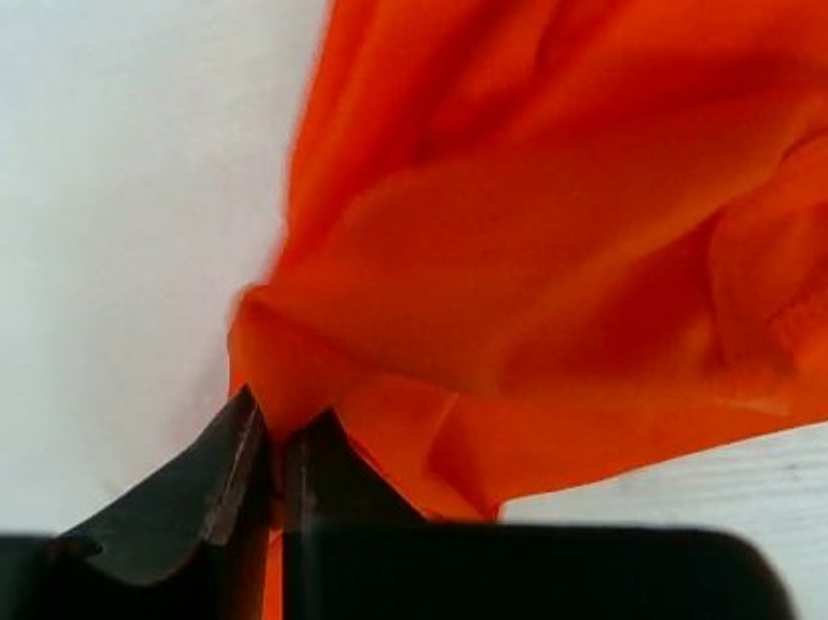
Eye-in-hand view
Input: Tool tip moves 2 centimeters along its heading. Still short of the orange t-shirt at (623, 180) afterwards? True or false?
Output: True
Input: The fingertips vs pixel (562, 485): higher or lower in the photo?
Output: Higher
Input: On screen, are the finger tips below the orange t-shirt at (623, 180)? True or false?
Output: True
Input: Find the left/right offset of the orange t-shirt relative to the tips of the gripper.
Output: Right by 7.1 centimeters
